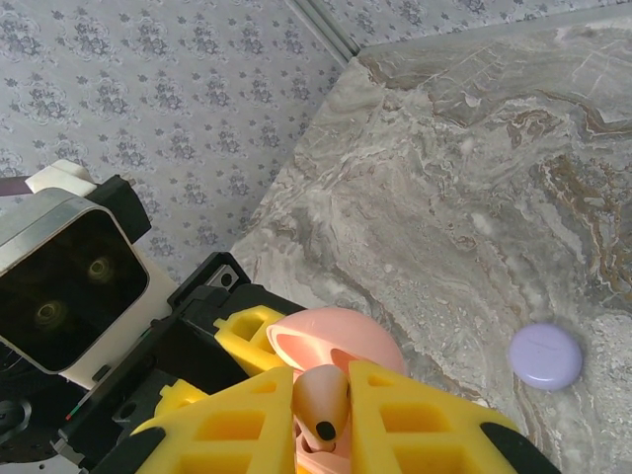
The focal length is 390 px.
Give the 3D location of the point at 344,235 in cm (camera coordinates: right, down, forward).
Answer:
(3.7, -0.3, 53.0)

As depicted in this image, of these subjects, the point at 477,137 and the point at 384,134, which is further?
the point at 384,134

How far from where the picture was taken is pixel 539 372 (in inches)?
11.08

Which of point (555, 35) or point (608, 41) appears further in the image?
point (555, 35)

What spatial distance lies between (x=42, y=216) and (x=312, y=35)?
2.515 feet

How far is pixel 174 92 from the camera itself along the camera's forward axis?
65.5cm

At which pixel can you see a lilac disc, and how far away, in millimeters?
(545, 355), 283 millimeters

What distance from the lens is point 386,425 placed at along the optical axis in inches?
2.65

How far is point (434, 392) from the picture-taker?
74mm

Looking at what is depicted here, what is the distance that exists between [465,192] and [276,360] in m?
0.359

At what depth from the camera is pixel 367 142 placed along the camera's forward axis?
590 millimetres

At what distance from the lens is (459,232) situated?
1.336 feet

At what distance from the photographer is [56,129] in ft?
1.901

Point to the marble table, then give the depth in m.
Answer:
(474, 178), 0.426 m

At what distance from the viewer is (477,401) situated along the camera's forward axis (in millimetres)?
320

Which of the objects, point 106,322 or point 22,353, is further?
point 106,322

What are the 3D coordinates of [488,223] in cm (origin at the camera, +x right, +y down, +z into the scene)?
(17.3, -1.4, 38.9)

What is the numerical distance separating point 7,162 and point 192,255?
1.050 feet
